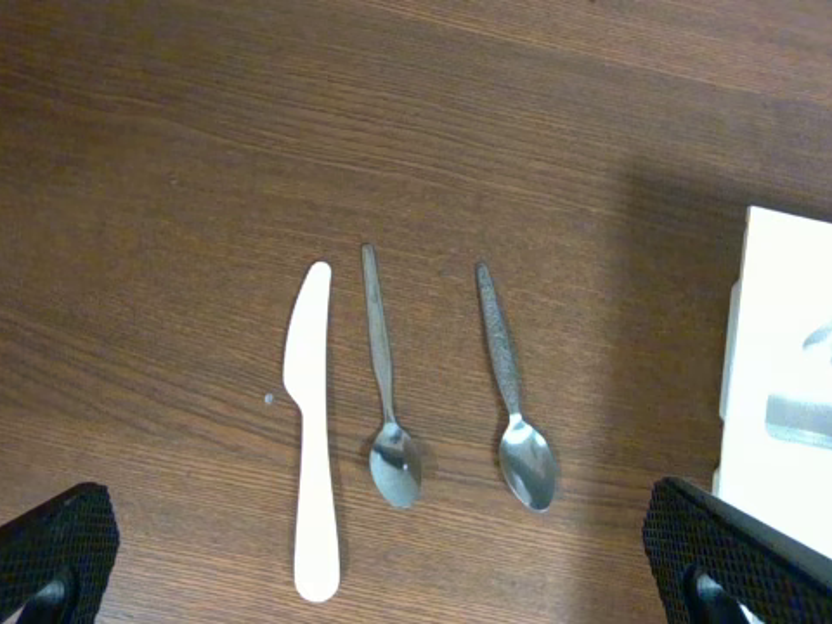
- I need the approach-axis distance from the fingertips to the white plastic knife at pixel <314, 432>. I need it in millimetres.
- 168 millimetres
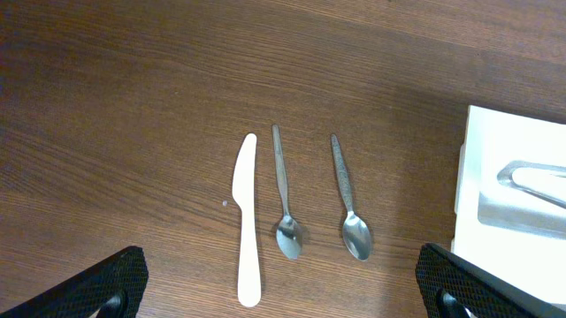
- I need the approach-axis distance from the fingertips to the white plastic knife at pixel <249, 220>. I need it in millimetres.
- 168 millimetres
